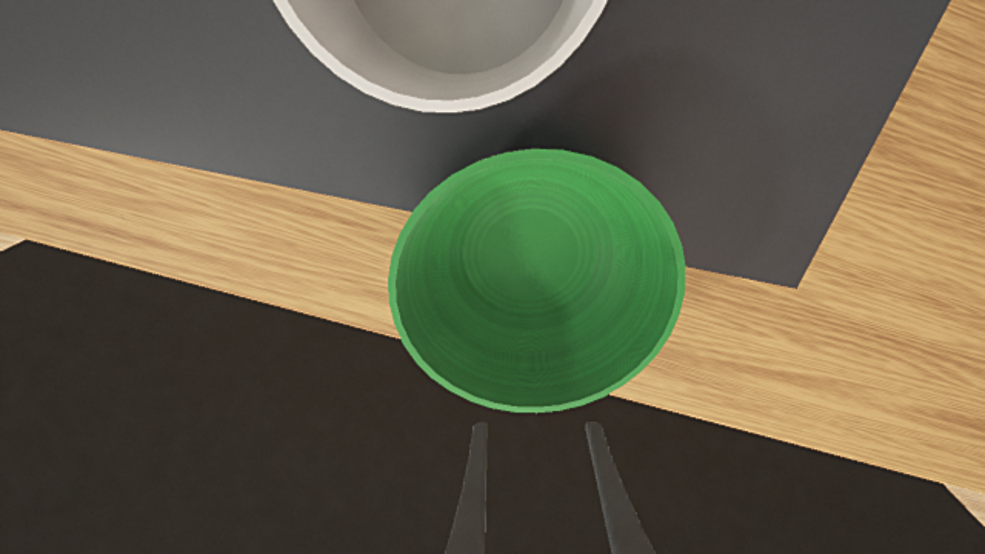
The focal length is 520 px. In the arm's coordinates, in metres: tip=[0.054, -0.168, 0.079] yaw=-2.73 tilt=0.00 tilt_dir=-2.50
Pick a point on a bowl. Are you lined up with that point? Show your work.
Bowl: pixel (536, 280)
Going straight down, the gripper lands at: (522, 286)
Error right in the image ~ 0.007 m
Error up in the image ~ 0.003 m
Image right, in the arm's axes = (cos(yaw), sin(yaw)) = (cos(-2.73), sin(-2.73)) = (-0.916, -0.400)
Image up, in the arm's axes = (-sin(yaw), cos(yaw)) = (0.400, -0.916)
Move = error right * image right + error up * image up = 0.007 * (-0.916, -0.400) + 0.003 * (0.400, -0.916) = (-0.005, -0.006) m
Goal = tip + move = (0.054, -0.168) + (-0.005, -0.006) = (0.049, -0.174) m
Distance to move = sqrt((-0.005)**2 + (-0.006)**2) = 0.008 m
Lined up (within 0.02 m)? 0.008 < 0.02, so yes
